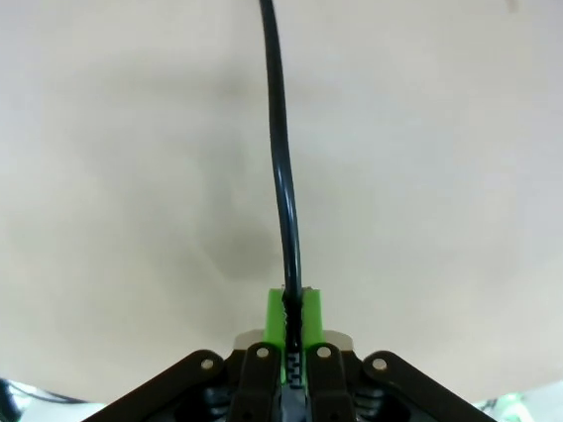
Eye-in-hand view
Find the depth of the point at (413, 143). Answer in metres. 0.211 m
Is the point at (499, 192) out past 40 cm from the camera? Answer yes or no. No
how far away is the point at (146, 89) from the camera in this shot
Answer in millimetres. 190 mm
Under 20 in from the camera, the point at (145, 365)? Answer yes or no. Yes
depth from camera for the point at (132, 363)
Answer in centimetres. 24.3 cm
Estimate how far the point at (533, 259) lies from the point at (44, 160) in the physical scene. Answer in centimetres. 37.3 cm
